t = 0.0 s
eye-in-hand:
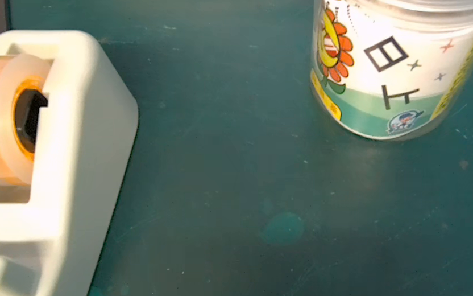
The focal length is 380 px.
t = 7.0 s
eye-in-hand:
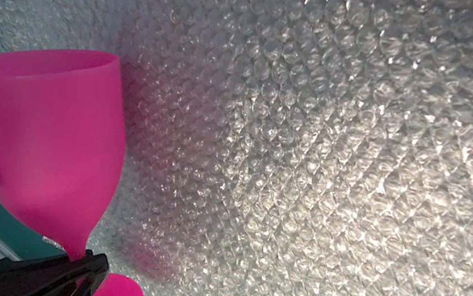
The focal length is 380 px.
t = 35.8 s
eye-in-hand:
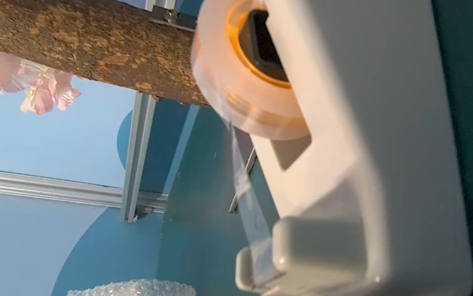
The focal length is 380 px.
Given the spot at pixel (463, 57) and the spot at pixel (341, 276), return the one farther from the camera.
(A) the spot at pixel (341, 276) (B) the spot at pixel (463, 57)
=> B
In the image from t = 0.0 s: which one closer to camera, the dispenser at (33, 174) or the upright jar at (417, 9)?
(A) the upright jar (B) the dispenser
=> A
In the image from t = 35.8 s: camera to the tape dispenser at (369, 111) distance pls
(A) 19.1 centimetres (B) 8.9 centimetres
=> B
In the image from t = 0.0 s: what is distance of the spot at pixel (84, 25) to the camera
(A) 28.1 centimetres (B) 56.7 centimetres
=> A
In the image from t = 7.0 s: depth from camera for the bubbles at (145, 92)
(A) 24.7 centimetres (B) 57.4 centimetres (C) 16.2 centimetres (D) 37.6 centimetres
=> A
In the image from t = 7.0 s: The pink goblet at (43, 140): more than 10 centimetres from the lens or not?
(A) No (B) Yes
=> B
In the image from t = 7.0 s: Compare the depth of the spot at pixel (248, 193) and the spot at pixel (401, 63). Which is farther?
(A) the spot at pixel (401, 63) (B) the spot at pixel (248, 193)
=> B
